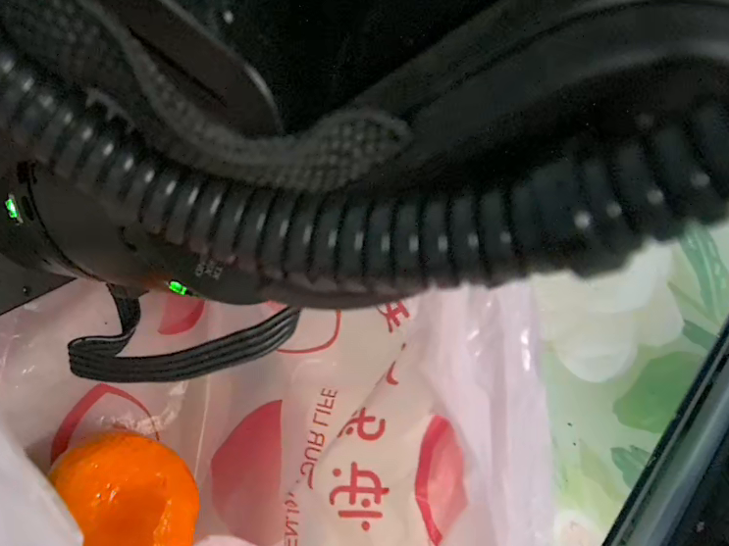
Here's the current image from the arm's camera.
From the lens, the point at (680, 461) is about 39.0 cm away.
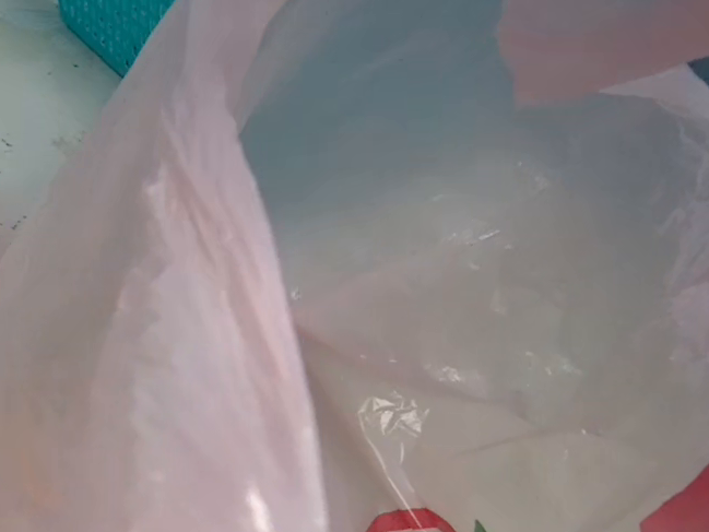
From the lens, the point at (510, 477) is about 27.2 cm away.
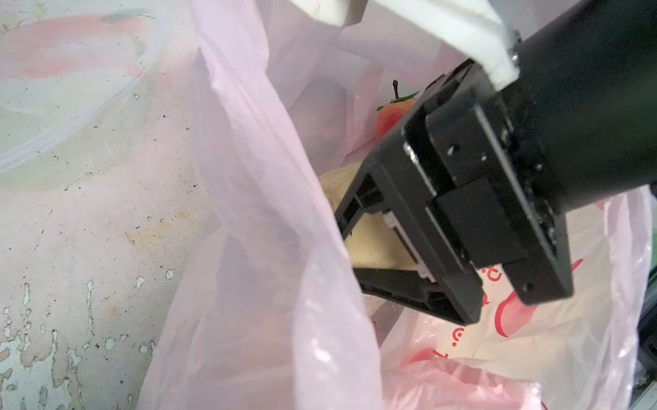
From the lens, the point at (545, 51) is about 8.3 cm away.
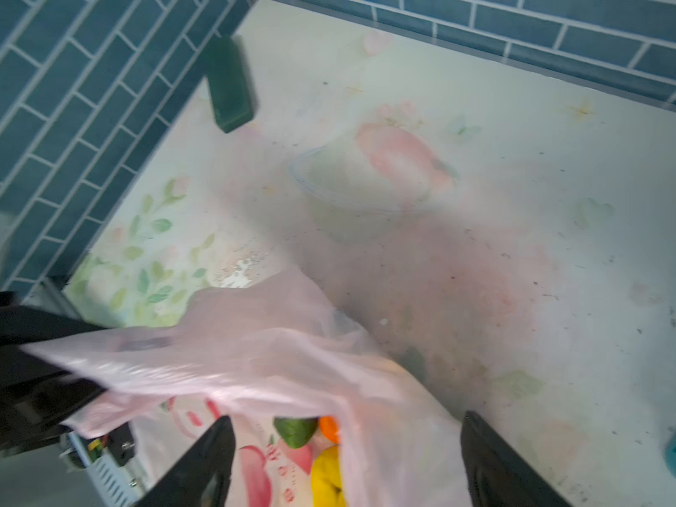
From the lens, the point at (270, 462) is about 37.8 cm away.
